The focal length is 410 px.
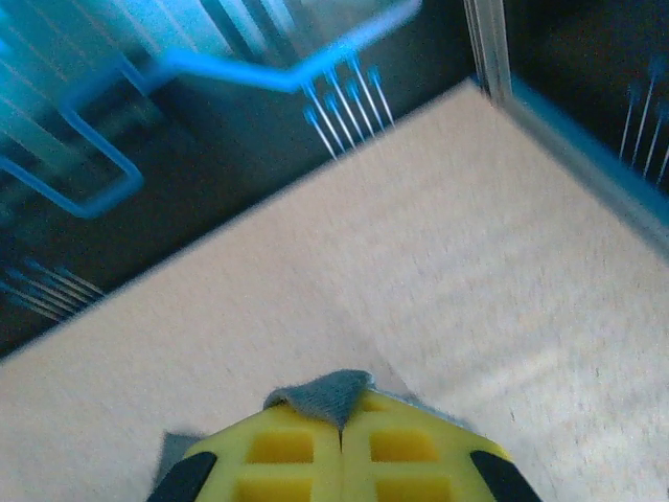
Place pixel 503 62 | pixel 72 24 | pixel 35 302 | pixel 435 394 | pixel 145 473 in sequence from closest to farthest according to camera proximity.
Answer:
1. pixel 435 394
2. pixel 72 24
3. pixel 145 473
4. pixel 503 62
5. pixel 35 302

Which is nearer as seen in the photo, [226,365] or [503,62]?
[226,365]

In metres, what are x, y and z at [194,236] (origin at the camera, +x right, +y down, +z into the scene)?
(-0.252, -0.033, 0.730)

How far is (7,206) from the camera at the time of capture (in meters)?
0.589

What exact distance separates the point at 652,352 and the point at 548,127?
32.2 centimetres

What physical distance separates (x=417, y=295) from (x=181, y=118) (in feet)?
1.320

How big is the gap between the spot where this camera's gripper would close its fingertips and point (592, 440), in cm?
36.1

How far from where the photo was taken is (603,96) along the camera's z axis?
449 mm

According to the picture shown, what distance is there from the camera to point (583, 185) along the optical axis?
1.550 ft

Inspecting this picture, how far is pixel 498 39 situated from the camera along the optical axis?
0.578 meters

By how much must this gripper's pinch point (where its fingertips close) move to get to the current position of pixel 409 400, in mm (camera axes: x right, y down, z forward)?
(76, 118, 339)

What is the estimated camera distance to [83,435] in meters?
0.599

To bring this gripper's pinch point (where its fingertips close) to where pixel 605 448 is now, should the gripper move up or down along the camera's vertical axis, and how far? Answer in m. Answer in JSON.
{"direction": "down", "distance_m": 0.129}

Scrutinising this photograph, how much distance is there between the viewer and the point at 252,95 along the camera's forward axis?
1.885ft

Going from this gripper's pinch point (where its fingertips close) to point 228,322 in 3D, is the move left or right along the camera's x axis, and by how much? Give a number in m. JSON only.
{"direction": "left", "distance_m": 0.157}

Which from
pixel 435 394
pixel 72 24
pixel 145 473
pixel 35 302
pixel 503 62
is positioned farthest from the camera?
pixel 35 302

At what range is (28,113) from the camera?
509mm

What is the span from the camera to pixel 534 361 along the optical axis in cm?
40.0

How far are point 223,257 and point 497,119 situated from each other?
466mm

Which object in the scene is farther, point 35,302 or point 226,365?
point 35,302

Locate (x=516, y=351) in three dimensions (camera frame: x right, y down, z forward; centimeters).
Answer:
(18.3, 9.8, 41.1)

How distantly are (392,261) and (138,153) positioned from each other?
0.395 metres

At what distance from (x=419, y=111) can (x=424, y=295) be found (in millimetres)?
327

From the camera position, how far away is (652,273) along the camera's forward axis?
1.297 ft

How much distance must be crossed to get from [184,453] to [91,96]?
1.534 ft

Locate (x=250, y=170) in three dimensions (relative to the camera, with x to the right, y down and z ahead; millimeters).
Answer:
(-139, -137, 664)

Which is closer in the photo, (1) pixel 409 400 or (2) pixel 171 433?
(1) pixel 409 400
